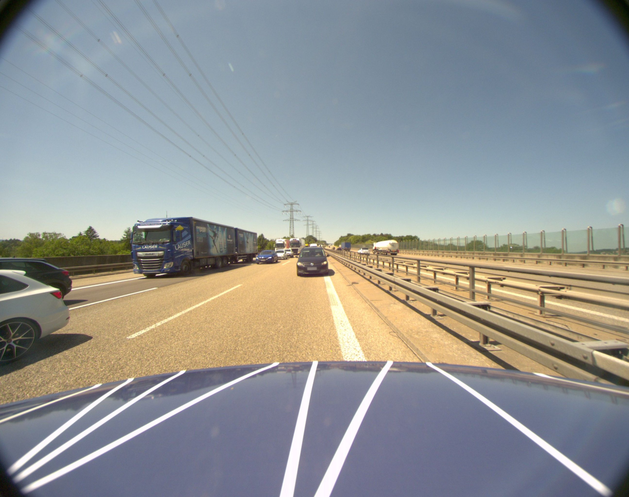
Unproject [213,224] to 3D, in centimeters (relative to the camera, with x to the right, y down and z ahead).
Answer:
(-848, -219, 1833)

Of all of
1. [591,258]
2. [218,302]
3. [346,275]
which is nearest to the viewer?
[218,302]

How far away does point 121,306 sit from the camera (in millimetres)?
7159

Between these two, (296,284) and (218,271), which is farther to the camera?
(218,271)

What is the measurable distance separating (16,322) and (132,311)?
343cm

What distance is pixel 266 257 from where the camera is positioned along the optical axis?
75.7ft

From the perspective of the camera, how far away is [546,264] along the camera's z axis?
22.4 m

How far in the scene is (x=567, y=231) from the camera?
21.2 m

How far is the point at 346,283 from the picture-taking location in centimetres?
1014

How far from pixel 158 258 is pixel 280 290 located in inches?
344

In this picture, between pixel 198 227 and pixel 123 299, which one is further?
pixel 198 227

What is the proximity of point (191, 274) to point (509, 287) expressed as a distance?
17.5 metres

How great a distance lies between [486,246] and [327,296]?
1324 inches

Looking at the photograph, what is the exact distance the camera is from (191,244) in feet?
49.4

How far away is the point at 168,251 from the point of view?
12.9 m

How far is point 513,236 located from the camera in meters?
27.1

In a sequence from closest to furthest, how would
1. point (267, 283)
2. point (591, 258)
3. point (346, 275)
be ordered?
point (267, 283) → point (346, 275) → point (591, 258)

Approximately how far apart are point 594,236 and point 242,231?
3305 centimetres

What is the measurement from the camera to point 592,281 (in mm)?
11451

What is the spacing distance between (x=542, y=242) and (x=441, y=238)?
1999cm

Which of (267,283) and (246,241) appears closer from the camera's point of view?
(267,283)

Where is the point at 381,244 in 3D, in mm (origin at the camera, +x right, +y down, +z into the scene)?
(15945, -1604, 53293)

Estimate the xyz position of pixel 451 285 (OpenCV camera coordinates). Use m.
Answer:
(5.68, 1.46, 9.28)
